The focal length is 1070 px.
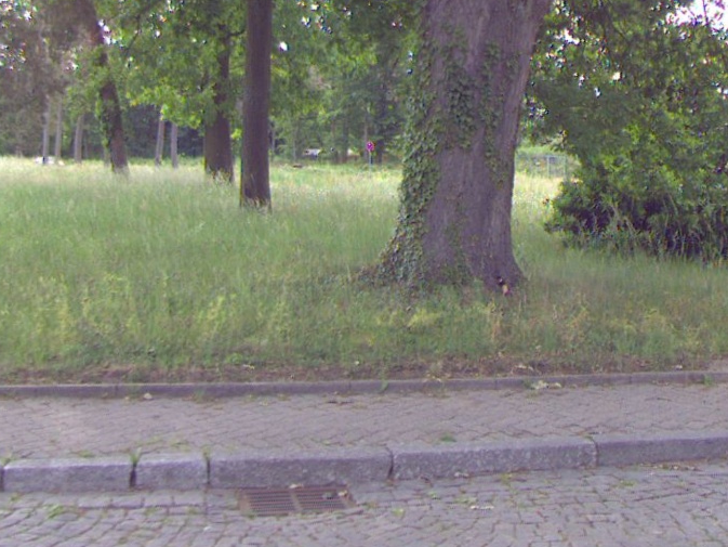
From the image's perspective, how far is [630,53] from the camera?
41.1ft

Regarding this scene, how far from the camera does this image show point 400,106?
10.4m

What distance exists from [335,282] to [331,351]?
284 cm

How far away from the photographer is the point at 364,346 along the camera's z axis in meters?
7.74

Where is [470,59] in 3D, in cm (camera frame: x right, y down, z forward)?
(98, -190, 971)

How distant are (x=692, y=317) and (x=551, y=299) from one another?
4.05ft

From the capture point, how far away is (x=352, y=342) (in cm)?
779

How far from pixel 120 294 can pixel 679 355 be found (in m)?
4.33

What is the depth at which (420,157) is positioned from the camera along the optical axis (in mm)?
10072

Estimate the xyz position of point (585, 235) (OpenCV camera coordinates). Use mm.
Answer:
(3418, -574, 16470)

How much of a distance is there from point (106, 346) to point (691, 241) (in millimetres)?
11013

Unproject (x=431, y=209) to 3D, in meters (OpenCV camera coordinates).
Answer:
(0.64, -0.59, 10.14)

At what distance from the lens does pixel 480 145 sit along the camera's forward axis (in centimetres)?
998

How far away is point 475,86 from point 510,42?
1.68ft

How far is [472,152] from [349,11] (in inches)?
69.7

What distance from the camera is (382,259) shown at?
34.2ft

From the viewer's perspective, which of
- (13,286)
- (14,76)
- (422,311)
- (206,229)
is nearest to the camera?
(422,311)

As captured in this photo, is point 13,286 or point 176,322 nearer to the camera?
point 176,322

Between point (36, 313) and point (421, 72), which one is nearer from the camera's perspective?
point (36, 313)

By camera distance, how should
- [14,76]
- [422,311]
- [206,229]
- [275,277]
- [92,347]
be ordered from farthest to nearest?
[14,76] → [206,229] → [275,277] → [422,311] → [92,347]

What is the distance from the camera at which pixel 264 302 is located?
28.3 ft

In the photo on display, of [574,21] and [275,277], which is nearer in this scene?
[275,277]

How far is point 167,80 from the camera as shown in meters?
37.1
